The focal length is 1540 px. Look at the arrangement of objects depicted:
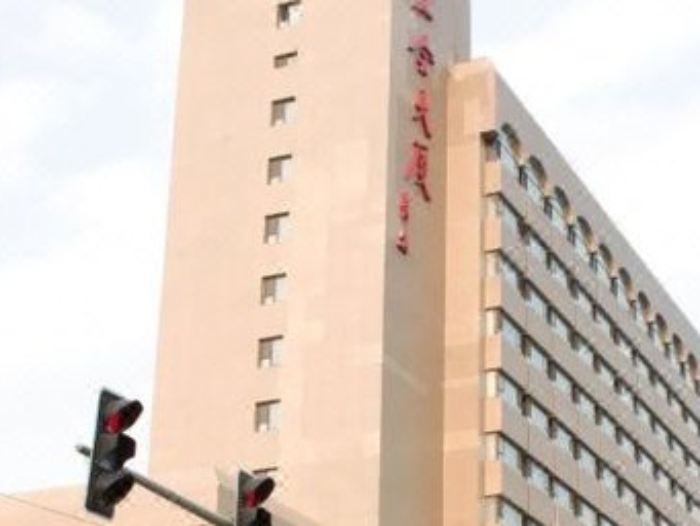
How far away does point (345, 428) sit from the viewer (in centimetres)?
5842

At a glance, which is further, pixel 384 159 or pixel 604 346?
pixel 604 346

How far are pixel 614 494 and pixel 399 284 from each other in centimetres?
2176

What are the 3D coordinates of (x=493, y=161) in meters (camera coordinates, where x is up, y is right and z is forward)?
(4.44, 6.28, 67.63)

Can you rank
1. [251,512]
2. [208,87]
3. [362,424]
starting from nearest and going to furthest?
[251,512] < [362,424] < [208,87]

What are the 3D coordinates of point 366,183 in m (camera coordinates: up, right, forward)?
(3.15, 0.69, 62.52)

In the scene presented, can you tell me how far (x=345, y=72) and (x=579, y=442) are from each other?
2137 centimetres

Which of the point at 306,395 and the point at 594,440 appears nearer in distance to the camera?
the point at 306,395

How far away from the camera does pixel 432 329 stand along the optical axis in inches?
2510

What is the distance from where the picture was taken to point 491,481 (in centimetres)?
6216

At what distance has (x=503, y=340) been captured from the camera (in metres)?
64.8

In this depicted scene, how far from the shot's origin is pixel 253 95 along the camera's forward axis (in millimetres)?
67185

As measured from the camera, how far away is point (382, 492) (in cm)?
5709

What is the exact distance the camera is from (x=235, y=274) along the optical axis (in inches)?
2524

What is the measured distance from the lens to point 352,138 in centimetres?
6369

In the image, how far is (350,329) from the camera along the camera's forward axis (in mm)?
60117

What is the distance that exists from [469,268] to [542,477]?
400 inches

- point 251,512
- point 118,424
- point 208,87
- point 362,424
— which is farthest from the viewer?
point 208,87

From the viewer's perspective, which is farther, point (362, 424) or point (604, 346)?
point (604, 346)

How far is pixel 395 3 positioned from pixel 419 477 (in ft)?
65.2

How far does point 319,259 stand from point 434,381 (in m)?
6.94

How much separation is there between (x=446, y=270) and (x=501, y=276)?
2.39 metres

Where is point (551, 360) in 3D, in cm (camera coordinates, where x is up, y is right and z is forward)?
(-450, 934, 7117)
